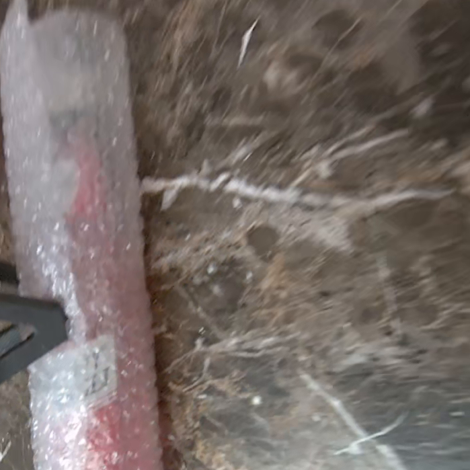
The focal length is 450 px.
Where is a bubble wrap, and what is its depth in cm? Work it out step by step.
Pixel: (63, 57)
Edges: (31, 296), (145, 285)
Apparent span = √((145 - 31)² + (296 - 285)²) = 115 px
True span ≈ 5.5 cm
Depth = focal length · true span / apparent span = 450 · 5.5 / 115 = 21.5 cm
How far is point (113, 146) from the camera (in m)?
0.224
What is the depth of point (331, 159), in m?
0.185
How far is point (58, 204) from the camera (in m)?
0.210
